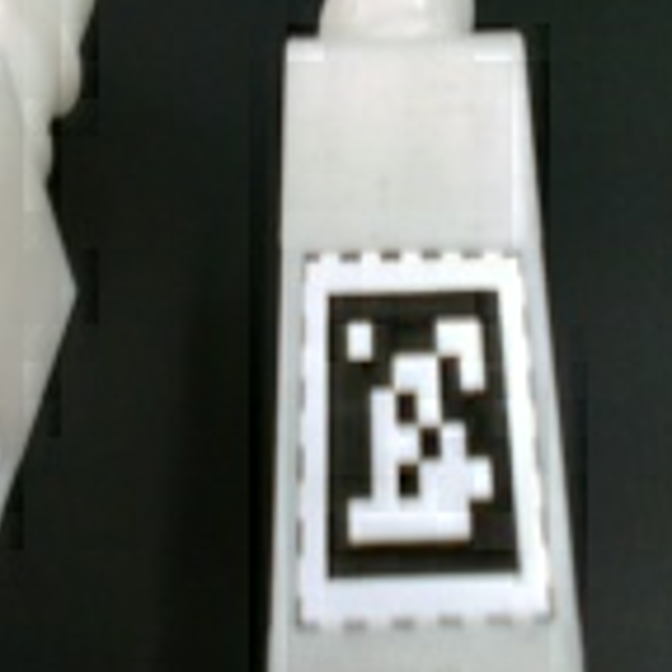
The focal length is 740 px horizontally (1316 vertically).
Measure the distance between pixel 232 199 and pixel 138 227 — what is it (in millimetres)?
16

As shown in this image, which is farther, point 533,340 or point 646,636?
point 646,636

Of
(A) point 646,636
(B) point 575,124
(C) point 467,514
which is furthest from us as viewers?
(B) point 575,124

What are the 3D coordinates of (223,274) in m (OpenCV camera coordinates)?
(-0.018, -0.006, 0.123)

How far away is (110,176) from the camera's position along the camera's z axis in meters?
0.129

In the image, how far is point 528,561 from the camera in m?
0.065

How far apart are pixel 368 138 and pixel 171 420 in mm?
48

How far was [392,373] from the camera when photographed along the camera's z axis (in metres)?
0.071

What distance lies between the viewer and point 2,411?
0.348ft

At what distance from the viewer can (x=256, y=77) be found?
0.136m

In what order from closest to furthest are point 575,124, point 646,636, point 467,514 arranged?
point 467,514 → point 646,636 → point 575,124

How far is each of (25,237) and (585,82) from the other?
0.095m

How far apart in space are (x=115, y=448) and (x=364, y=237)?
5.3 cm

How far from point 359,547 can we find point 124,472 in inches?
2.23

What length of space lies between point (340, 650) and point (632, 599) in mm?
60

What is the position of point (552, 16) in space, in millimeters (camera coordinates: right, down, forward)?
(41, -34, 141)

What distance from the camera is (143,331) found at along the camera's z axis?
119 millimetres

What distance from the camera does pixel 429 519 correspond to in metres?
0.066

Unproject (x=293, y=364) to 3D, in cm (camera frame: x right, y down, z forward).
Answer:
(-0.4, 0.2, 7.3)

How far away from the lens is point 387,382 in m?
0.071

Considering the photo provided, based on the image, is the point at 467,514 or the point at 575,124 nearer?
the point at 467,514

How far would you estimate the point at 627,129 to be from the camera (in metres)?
0.132

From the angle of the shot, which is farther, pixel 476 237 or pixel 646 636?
pixel 646 636
